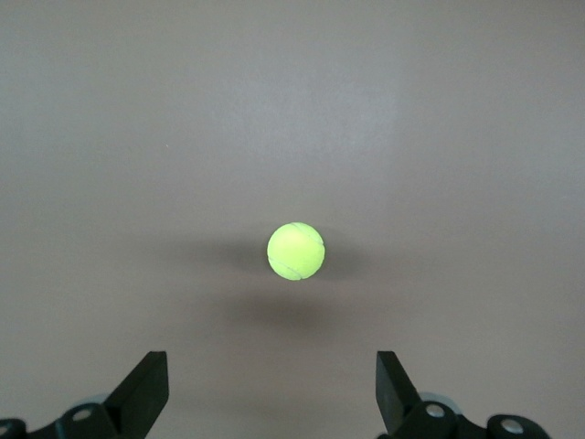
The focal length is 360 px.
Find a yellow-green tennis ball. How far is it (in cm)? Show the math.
Location: (295, 246)
Endpoints: (267, 256), (324, 245)
Size in pixels = √((324 - 267)² + (256 - 245)²) = 58 px
Physical size ≈ 6.6 cm
Depth = focal length × physical size / size in pixels = 360 × 6.6 / 58 = 41.0 cm
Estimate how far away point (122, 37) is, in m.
0.411
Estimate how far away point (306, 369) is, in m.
0.463
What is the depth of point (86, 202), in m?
0.436
